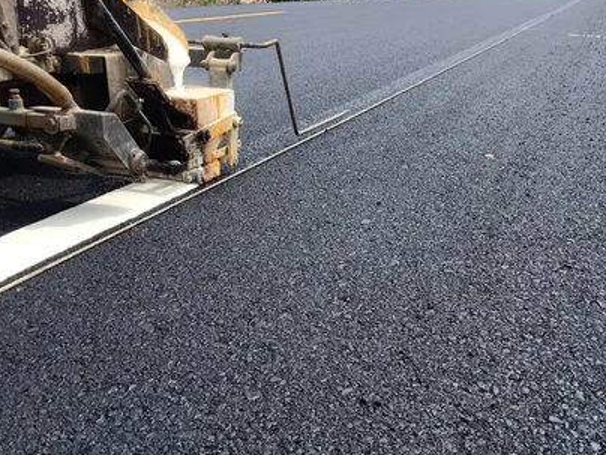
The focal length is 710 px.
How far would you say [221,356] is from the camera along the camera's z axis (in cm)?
229

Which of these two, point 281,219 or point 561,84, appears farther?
point 561,84

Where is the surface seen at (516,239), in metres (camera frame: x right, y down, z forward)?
(0.99, 0.06, 3.22)

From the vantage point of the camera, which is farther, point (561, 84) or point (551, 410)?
point (561, 84)

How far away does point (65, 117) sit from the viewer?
9.70ft

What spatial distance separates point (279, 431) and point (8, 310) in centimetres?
122

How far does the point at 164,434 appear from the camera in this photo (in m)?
1.93

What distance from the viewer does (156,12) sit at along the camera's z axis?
3757mm

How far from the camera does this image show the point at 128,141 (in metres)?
3.22

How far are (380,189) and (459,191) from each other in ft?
1.47

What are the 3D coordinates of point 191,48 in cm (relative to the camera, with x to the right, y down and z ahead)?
(-67, -107, 427)

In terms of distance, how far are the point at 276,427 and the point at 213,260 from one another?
1.16m

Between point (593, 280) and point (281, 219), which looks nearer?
point (593, 280)

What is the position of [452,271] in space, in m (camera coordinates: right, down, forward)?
(0.62, 0.18, 2.89)

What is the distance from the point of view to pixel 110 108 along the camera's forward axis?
345cm

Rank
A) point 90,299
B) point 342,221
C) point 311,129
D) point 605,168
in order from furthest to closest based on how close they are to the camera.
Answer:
point 311,129
point 605,168
point 342,221
point 90,299

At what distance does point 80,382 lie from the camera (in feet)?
7.13

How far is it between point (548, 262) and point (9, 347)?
2106 millimetres

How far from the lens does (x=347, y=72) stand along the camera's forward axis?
319 inches

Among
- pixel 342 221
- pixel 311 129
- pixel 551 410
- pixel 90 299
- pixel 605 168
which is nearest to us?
pixel 551 410

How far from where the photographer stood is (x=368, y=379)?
2153mm

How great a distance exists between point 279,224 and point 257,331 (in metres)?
1.04

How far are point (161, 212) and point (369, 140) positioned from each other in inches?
77.5
